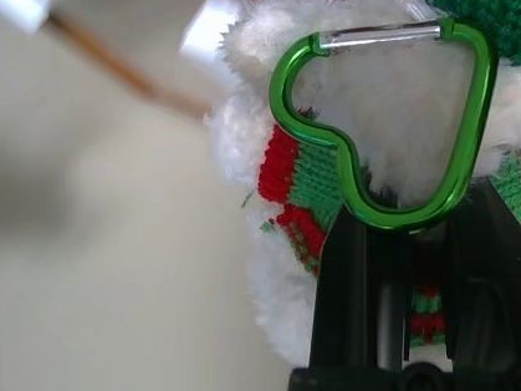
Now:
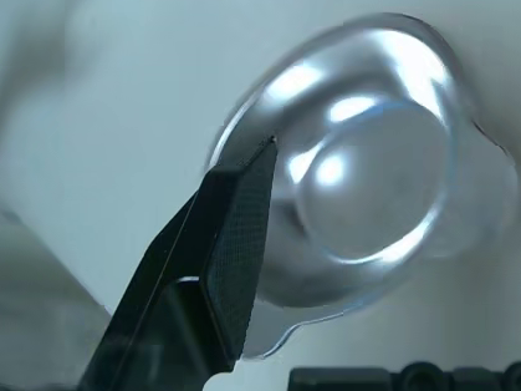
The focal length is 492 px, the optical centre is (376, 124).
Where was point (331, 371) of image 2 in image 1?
on the gripper
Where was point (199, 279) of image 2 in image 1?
on the gripper
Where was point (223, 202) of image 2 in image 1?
on the gripper
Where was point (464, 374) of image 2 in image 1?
on the gripper
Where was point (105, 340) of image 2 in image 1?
on the gripper
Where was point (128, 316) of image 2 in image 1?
on the gripper
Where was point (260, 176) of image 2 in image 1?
on the gripper
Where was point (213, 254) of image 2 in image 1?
on the gripper
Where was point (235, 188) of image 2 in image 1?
on the gripper
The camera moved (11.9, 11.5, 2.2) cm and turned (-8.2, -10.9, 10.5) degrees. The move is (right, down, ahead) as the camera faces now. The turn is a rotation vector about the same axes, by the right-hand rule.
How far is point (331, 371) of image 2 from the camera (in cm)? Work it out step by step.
Same point in image 1: it moves with the camera, so can't triangulate
Depth ≈ 6.3 cm
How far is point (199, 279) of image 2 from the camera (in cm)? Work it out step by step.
Same point in image 1: it moves with the camera, so can't triangulate
Depth ≈ 6.7 cm
